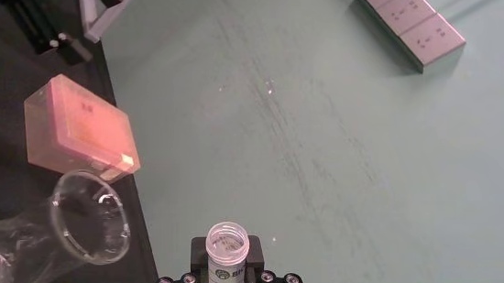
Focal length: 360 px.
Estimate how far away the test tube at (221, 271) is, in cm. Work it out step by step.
Real span: about 1.4 cm
Opposite edges: (208, 271), (244, 271)
Span in pixels = 244 - 208 = 36 px
Depth = focal length * real span / span in pixels = 360 * 1.4 / 36 = 14.0 cm
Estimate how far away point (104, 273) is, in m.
0.369
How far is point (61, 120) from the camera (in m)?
0.348
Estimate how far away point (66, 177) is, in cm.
15.6
